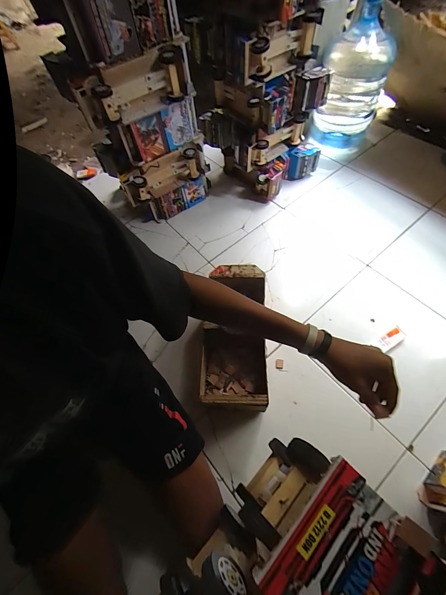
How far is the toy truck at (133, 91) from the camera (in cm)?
74.9
